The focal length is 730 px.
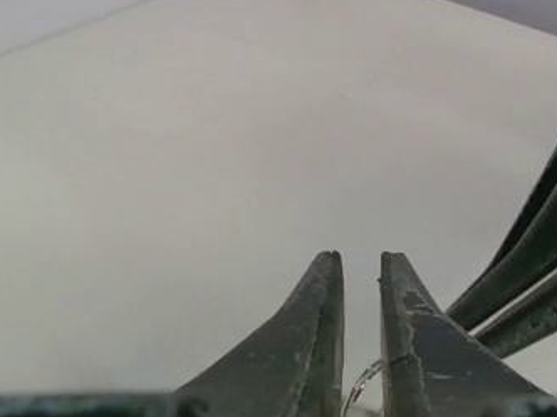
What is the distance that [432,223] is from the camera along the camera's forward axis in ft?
1.546

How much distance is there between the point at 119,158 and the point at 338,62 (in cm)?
22.5

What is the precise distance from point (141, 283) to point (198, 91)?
0.224 meters

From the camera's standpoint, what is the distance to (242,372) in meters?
0.088

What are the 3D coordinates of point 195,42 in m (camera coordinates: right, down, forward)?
(-0.074, -0.152, 0.674)

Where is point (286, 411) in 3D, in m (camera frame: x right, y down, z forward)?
(0.001, 0.020, 0.073)

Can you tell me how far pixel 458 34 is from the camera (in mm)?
702

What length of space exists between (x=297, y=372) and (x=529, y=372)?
12.72 inches

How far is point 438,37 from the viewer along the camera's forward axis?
0.691m

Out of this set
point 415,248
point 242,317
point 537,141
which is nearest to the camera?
point 242,317

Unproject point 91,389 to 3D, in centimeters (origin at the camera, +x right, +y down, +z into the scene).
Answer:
(-9.1, 8.9, 37.4)

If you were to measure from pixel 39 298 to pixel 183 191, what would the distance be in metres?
0.120

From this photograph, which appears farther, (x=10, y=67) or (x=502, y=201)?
(x=10, y=67)

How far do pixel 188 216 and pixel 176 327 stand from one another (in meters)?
0.095

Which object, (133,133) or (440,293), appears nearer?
(440,293)

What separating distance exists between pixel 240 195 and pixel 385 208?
9.8 centimetres

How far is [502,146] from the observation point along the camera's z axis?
0.542 m

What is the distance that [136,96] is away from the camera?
59.7 cm

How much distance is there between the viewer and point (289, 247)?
0.455m

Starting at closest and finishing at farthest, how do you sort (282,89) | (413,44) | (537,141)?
(537,141) < (282,89) < (413,44)

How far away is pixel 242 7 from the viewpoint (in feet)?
2.413

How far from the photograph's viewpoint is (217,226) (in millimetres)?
470
